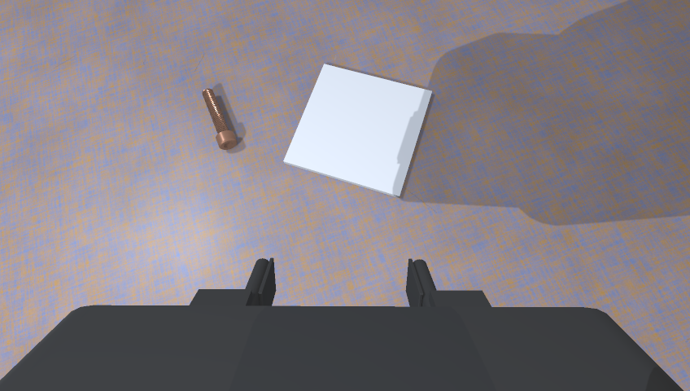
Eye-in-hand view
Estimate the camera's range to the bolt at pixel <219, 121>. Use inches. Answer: ~9.6 in
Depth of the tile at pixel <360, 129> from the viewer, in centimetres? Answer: ~24.2 cm
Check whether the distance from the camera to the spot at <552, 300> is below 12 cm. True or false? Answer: false
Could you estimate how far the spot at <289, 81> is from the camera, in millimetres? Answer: ~261 mm
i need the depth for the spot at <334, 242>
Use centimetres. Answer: ~22.3 cm
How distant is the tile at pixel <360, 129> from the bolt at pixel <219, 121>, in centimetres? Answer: ~9.5 cm
